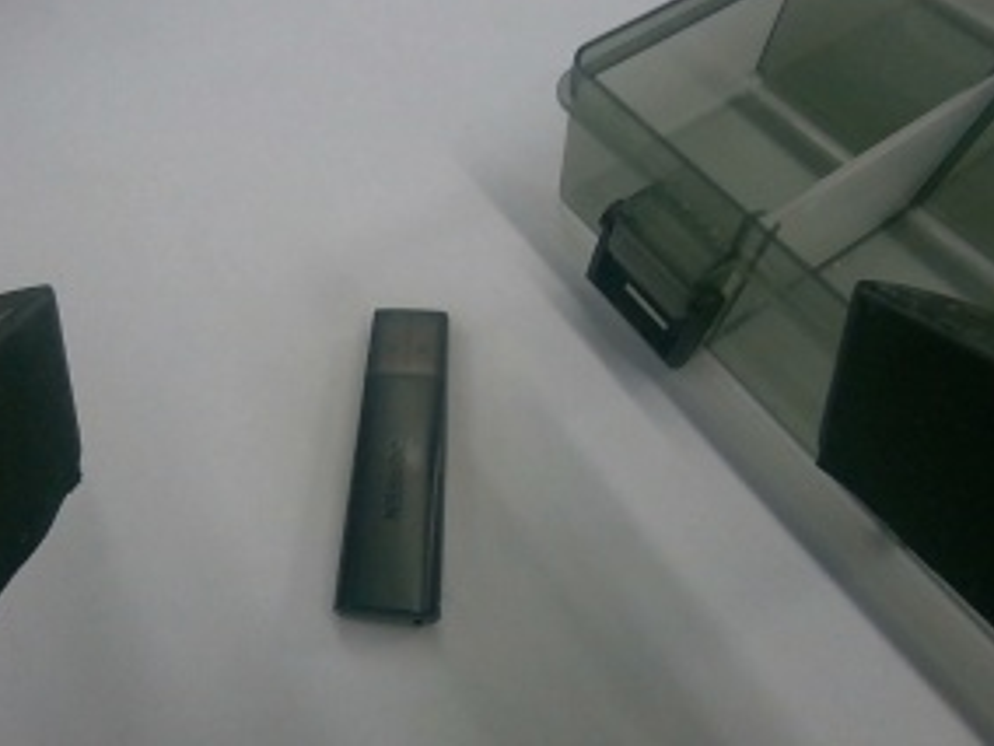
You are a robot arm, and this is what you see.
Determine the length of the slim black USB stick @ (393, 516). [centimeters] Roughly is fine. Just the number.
6
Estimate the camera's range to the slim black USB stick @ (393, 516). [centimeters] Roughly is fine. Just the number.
14
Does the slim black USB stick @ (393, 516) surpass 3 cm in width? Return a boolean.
False
